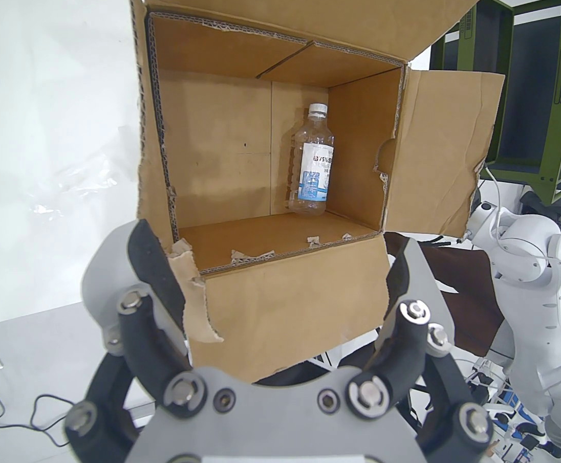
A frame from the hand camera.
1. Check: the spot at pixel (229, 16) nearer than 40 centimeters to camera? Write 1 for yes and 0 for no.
1
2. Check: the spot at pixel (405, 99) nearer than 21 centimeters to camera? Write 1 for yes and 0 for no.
0
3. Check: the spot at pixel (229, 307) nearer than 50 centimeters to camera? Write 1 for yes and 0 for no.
1
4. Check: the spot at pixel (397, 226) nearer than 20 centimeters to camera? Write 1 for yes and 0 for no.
0
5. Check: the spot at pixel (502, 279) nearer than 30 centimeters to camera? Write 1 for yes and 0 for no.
0
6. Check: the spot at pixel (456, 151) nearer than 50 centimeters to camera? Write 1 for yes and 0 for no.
1
